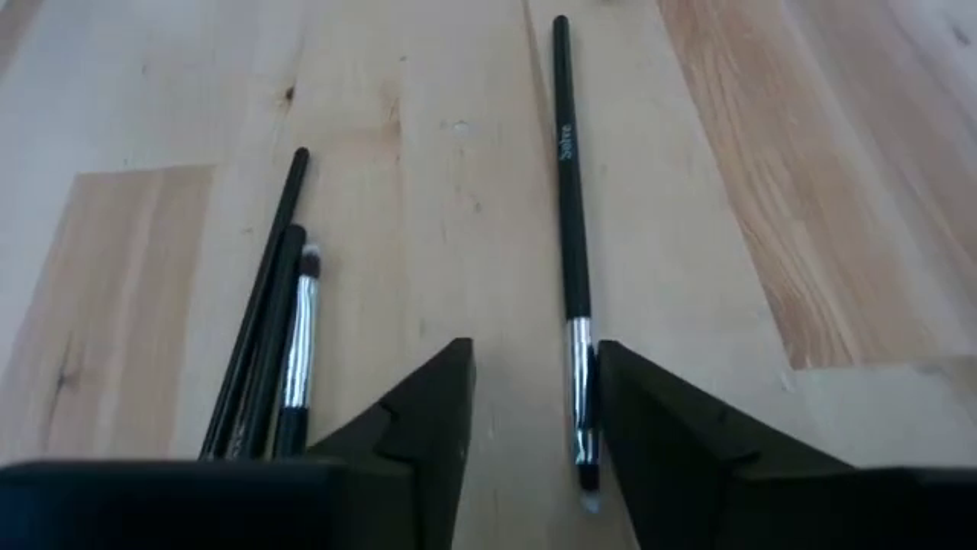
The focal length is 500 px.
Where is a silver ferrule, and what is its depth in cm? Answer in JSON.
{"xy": [307, 295], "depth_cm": 9.7}
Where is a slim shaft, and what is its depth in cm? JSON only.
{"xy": [232, 388], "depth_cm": 9.0}
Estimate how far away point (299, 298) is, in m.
0.10
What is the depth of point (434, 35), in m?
0.12
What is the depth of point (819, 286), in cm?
10.3
